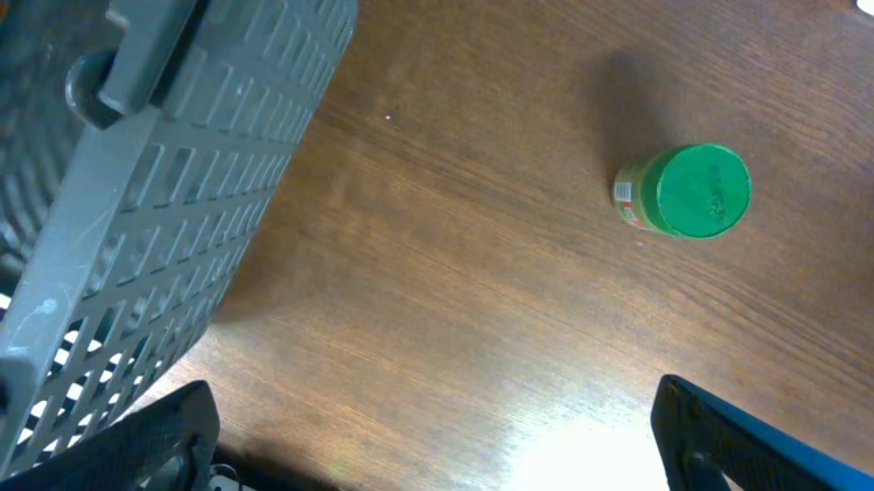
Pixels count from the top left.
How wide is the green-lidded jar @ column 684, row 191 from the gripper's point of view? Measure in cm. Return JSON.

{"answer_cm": 6.2}

